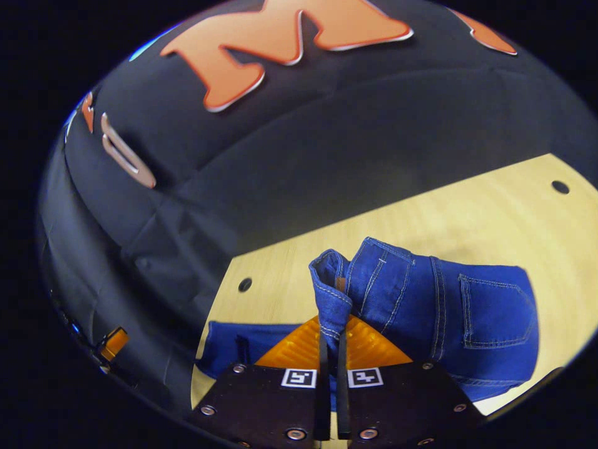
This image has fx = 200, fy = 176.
For the spot at (469,220) and the spot at (304,330), whose distance to the camera is larger?
I think the spot at (469,220).
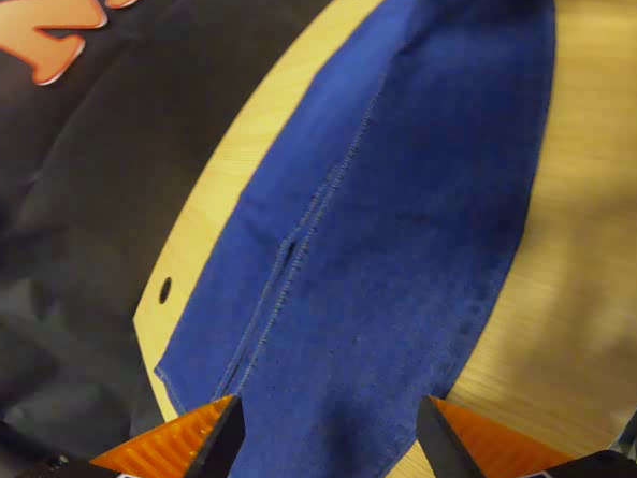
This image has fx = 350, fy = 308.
For the spot at (612,190) and the spot at (95,246), whose distance to the camera is larger?
I think the spot at (95,246).
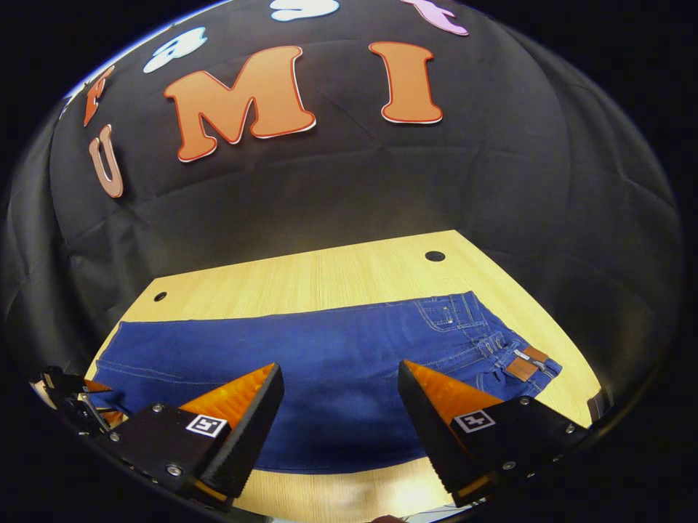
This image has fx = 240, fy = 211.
For the spot at (389,213) and the spot at (328,110), whose distance to the camera is larger?
I think the spot at (389,213).
